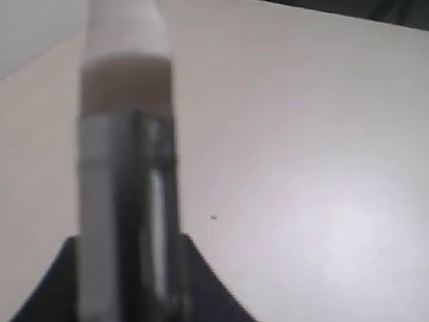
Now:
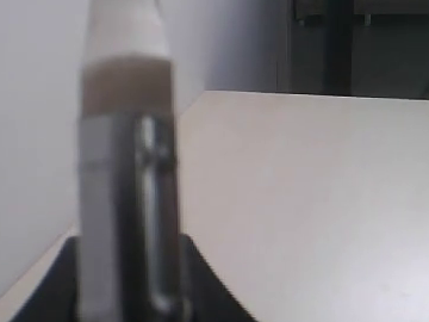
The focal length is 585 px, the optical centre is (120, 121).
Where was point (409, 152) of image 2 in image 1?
[343, 60]
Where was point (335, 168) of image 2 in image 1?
[271, 66]
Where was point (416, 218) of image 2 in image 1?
[339, 116]
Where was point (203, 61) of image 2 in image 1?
out of view
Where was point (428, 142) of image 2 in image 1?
[362, 55]
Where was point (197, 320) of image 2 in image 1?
on the gripper
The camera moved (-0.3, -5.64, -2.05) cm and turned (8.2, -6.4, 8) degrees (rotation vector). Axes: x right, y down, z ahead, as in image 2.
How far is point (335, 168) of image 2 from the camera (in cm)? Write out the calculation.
Same point in image 1: (271, 66)
Lens distortion: small
Without the rotation = (271, 66) rotated by (-8.2, 6.4, -8) degrees = (338, 124)
Shift in y = 124 − 168 = -44 px
Pixels from centre = 124 − 121 = 3 px
Depth = (focal length × move down − pixels from centre × move ahead) ÷ shift = (585 × (-5.64) − 3 × (-2.05)) ÷ (-44) = (-3299.4 − (-6.15)) ÷ (-44) = -3293.25 ÷ (-44) = 74.8 cm
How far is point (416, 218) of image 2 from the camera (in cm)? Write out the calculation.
Same point in image 1: (339, 116)
Lens distortion: small
Without the rotation = (339, 116) rotated by (-8.2, 6.4, -8) degrees = (421, 165)
Shift in y = 165 − 218 = -53 px
Pixels from centre = 165 − 121 = 44 px
Depth = (focal length × move down − pixels from centre × move ahead) ÷ shift = (585 × (-5.64) − 44 × (-2.05)) ÷ (-53) = (-3299.4 − (-90.2)) ÷ (-53) = -3209.2 ÷ (-53) = 60.6 cm
